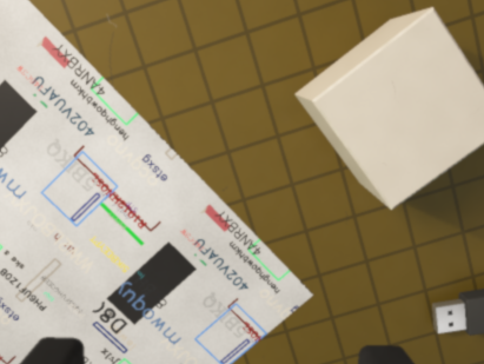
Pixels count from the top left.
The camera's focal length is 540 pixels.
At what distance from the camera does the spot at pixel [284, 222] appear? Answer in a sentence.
I'd estimate 22 centimetres.

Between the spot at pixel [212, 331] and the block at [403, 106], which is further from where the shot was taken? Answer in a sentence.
The more distant is the spot at pixel [212, 331].

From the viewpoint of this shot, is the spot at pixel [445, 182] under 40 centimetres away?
Yes

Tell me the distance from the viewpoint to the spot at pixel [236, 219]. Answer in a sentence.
I'd say 22 centimetres.

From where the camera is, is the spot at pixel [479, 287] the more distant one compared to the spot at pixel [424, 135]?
Yes

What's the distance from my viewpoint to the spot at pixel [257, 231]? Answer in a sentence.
The spot at pixel [257, 231] sits about 22 centimetres away.

